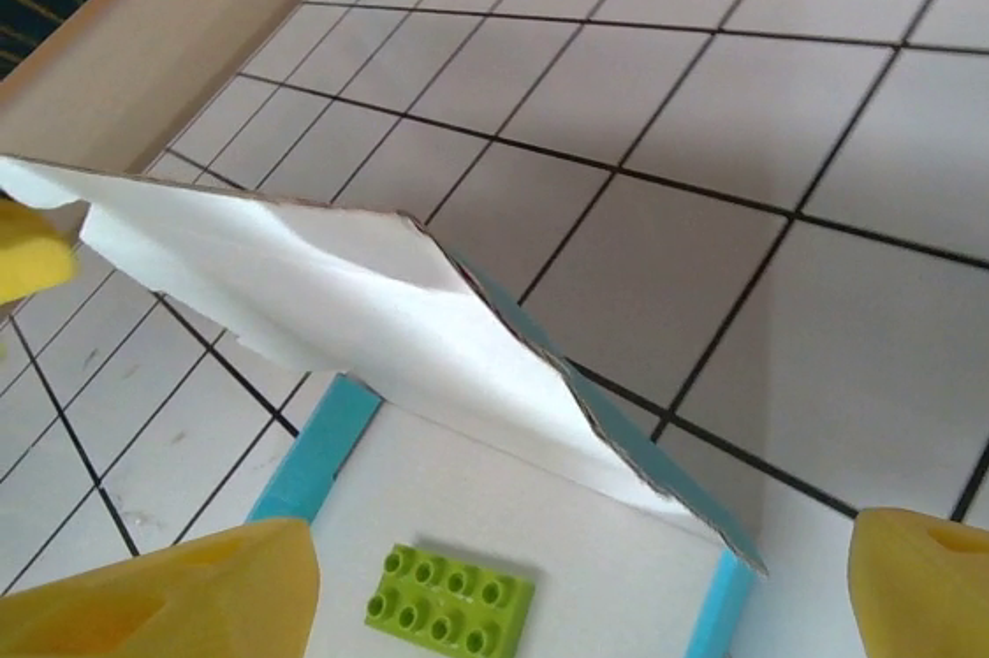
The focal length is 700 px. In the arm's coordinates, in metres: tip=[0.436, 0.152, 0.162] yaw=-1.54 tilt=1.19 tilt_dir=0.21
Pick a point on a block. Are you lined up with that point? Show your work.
Block: pixel (449, 607)
Spot straight below the gripper: below the picture
Error right in the picture ≈ -0.114 m
Error up in the picture ≈ 0.040 m
Picture right, in the arm's axes = (cos(yaw), sin(yaw)) = (cos(-1.54), sin(-1.54)) = (0.031, -1.000)
Picture up, in the arm's axes = (-sin(yaw), cos(yaw)) = (1.000, 0.031)
Move = error right × picture right + error up × picture up = -0.114 × (0.031, -1.000) + 0.040 × (1.000, 0.031) = (0.036, 0.115) m
New position = tip + move = (0.436, 0.152) + (0.036, 0.115) = (0.472, 0.267) m
Length of the move = √(0.036² + 0.115²) = 0.121 m
Lined up (within 0.02 m)? 0.121 ≥ 0.02, so no
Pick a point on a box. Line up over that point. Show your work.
Box: pixel (616, 541)
Spot straight below the gripper: below the picture
Error right in the picture ≈ -0.050 m
Error up in the picture ≈ 0.057 m
Picture right, in the arm's axes = (cos(yaw), sin(yaw)) = (cos(-1.54), sin(-1.54)) = (0.031, -1.000)
Picture up, in the arm's axes = (-sin(yaw), cos(yaw)) = (1.000, 0.031)
Move = error right × picture right + error up × picture up = -0.050 × (0.031, -1.000) + 0.057 × (1.000, 0.031) = (0.055, 0.052) m
New position = tip + move = (0.436, 0.152) + (0.055, 0.052) = (0.491, 0.204) m
Length of the move = √(0.055² + 0.052²) = 0.076 m
Lined up before the move (within 0.02 m)? 0.076 ≥ 0.02, so no
